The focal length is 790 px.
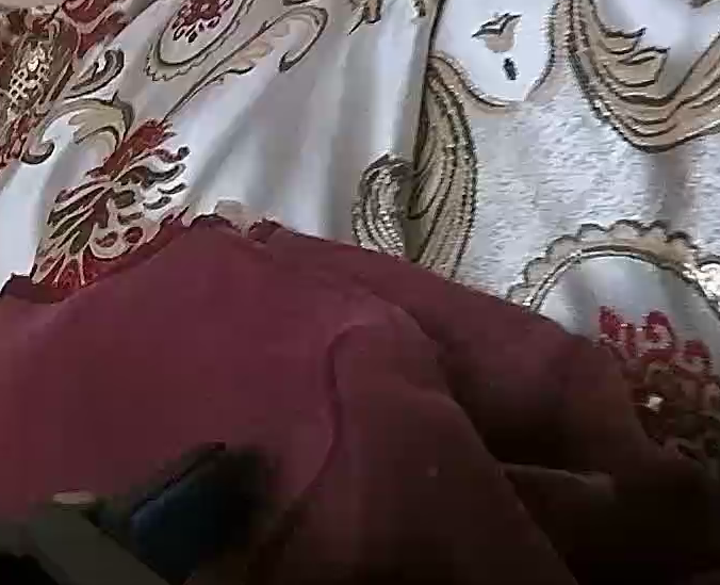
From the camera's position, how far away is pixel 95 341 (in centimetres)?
16.6

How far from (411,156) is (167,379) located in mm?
87

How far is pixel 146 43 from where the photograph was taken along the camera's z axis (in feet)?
1.174

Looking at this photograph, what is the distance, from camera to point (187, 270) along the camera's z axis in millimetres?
168

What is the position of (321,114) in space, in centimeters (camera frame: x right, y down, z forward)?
(-1.2, -5.0, 22.1)

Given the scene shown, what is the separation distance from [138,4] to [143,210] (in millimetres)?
190

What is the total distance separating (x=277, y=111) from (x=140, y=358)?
0.112 meters

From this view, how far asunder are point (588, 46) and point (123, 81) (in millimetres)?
234

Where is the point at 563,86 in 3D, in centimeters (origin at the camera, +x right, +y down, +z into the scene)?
(5.0, -5.1, 18.6)

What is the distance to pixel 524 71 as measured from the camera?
194mm

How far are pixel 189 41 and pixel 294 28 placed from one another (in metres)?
0.069

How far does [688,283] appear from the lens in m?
0.147

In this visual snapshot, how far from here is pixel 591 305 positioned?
6.43 inches

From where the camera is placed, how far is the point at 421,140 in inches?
8.02

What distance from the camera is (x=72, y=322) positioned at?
0.172 m

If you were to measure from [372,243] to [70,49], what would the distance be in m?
0.291

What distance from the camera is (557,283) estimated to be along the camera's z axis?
170mm

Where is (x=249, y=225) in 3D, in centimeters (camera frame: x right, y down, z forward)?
(-3.1, -1.8, 21.6)
